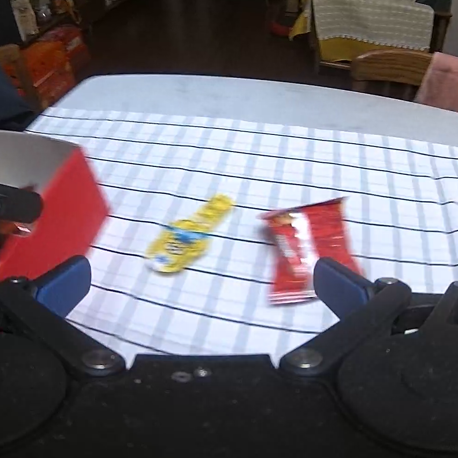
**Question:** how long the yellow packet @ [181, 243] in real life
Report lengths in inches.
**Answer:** 4.6 in

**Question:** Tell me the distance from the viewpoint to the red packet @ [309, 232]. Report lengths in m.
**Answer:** 0.321 m

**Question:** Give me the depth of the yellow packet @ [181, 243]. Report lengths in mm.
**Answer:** 354 mm

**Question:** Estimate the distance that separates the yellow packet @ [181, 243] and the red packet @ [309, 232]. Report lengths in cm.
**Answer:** 13.0 cm

